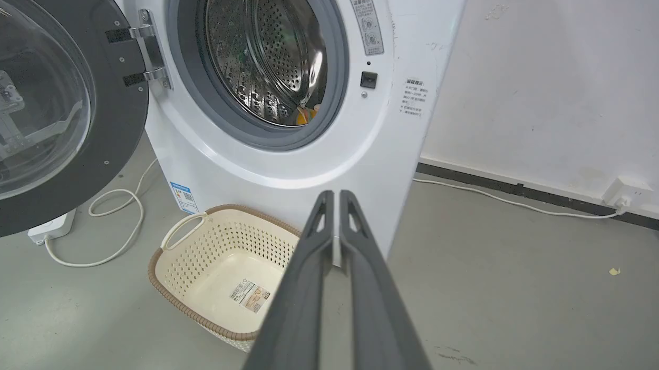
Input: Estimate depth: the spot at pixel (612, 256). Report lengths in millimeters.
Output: 719 millimeters
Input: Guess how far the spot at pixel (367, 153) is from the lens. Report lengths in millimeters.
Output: 416 millimeters
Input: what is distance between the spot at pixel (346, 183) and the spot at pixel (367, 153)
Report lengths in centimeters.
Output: 7.8 centimeters
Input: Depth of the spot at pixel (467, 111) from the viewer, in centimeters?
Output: 81.8 centimeters
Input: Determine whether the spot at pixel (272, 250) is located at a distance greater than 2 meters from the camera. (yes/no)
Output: No
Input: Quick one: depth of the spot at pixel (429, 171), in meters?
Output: 0.978 meters
